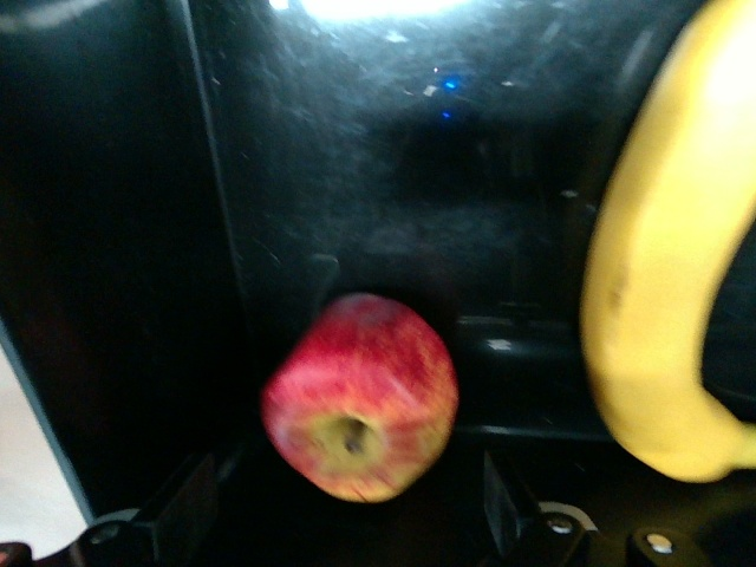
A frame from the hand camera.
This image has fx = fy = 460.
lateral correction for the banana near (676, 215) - right
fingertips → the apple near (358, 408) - 3 cm
